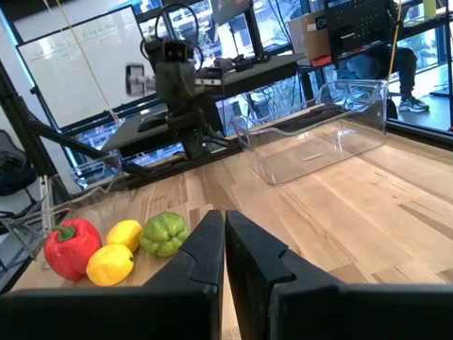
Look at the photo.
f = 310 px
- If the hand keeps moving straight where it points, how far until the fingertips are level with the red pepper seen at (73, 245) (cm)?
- In the gripper's forward direction, the gap from the tips to the red pepper seen at (73, 245) measures 27.4 cm.
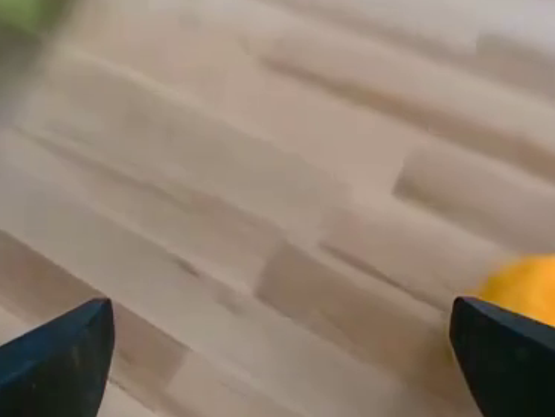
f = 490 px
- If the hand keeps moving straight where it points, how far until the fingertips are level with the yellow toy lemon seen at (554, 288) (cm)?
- In the gripper's forward direction, the gap from the tips to the yellow toy lemon seen at (554, 288) measures 9.8 cm.
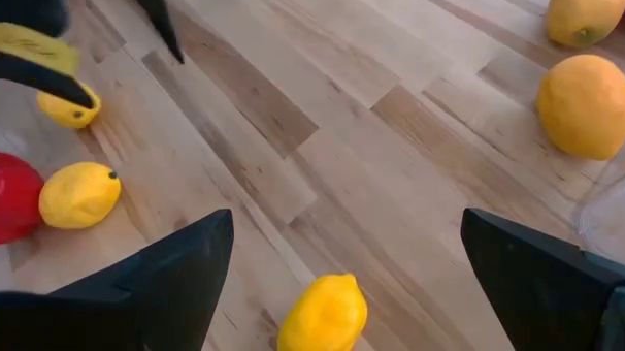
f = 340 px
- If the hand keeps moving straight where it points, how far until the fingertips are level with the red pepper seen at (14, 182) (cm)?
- In the gripper's forward direction, the gap from the tips to the red pepper seen at (14, 182) measures 16.4 cm.
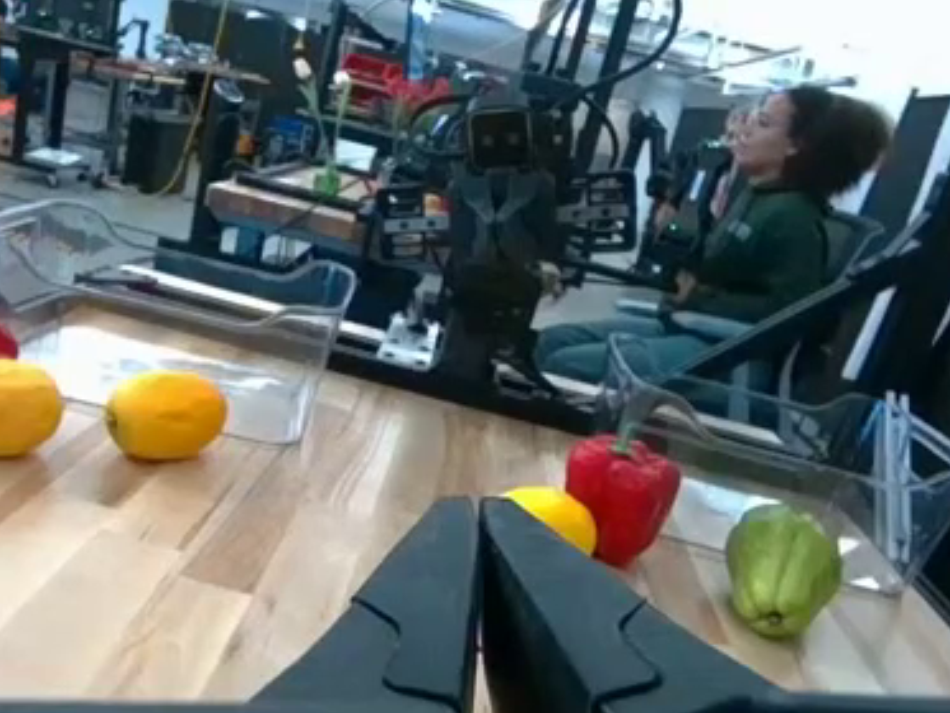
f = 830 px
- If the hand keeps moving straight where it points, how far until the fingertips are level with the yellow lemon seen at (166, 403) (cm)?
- In the gripper's forward direction, the gap from the tips to the yellow lemon seen at (166, 403) measures 37.8 cm.
